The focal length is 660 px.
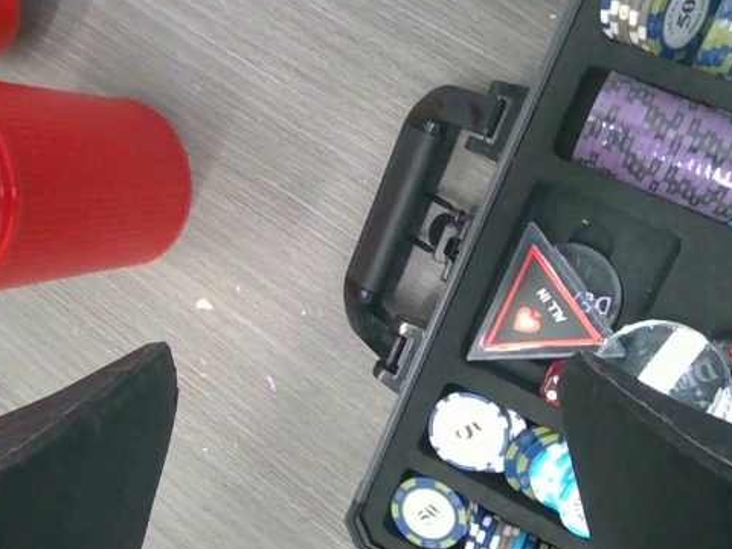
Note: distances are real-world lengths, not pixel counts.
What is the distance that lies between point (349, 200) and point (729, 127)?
0.194m

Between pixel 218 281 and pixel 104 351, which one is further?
pixel 104 351

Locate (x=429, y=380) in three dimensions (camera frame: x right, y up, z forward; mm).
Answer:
(31, -52, 321)

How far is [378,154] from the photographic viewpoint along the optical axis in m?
0.366

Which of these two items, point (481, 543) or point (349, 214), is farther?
point (349, 214)

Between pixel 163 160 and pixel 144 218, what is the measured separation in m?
0.038

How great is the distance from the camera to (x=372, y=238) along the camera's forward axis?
0.351 m

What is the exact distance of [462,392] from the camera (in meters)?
0.319

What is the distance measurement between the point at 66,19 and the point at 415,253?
271 mm

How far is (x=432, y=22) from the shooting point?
0.346 m

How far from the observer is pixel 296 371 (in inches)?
15.84

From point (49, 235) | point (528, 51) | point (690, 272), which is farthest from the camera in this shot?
point (528, 51)

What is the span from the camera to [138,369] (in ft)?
0.419

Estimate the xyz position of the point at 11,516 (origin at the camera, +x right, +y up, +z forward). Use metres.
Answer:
(-0.045, -0.031, 0.083)

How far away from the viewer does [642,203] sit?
0.908 feet

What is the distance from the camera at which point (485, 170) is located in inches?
13.28

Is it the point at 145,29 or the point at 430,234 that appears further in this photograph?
the point at 145,29

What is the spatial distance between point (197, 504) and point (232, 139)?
0.790ft

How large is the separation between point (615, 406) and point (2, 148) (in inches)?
10.56

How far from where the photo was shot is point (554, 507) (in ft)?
1.018

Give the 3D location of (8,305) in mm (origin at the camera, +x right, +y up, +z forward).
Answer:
(-254, -22, 470)

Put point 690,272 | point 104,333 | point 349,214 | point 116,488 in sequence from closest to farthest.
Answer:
point 116,488 → point 690,272 → point 349,214 → point 104,333

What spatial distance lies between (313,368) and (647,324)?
197 millimetres
